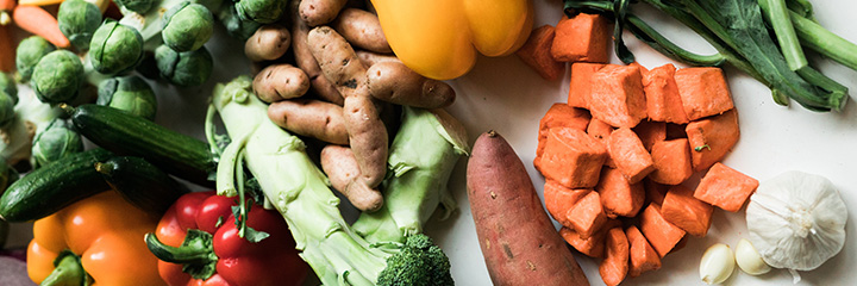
Operator: Does the garlic bulb at pixel 796,221 measure less than 0.03 meters from side to side? (yes/no)
Robot: no
Operator: What's the span of the brussels sprout at pixel 129,95 along its longest direction?
Robot: approx. 0.038 meters
Operator: Width of the broccoli stalk at pixel 416,175 please.
Robot: approx. 0.045 meters
Operator: What's the distance from my viewpoint to the brussels sprout at pixel 129,95?
Robot: approx. 0.617 meters
Operator: width of the diced sweet potato cube at pixel 573,157?
Robot: approx. 0.030 meters
